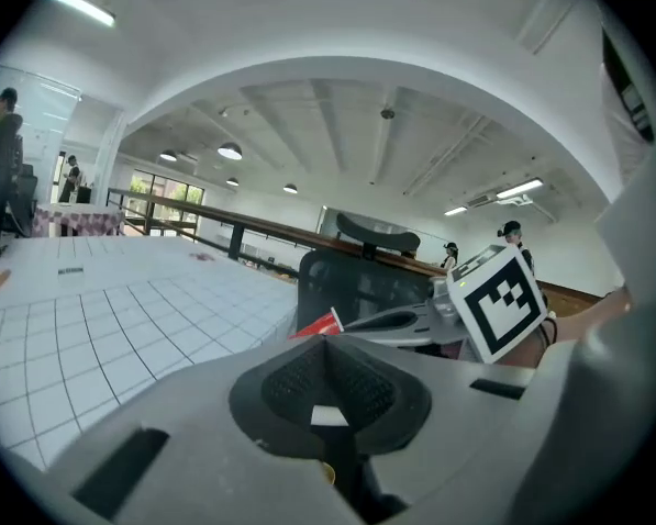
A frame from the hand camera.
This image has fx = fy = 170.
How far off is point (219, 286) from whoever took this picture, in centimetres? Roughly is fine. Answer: 51 centimetres
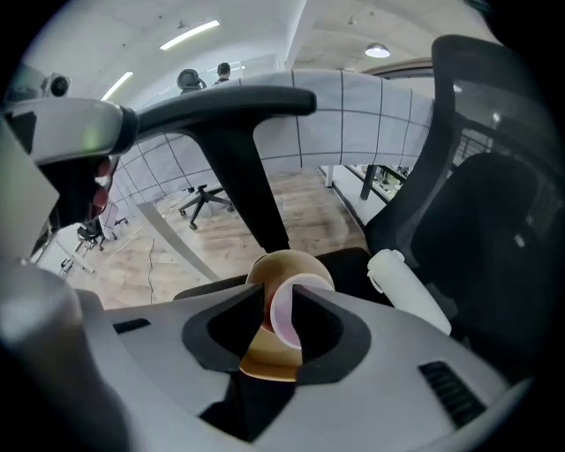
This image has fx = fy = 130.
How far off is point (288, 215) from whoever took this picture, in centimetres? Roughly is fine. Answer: 106 centimetres
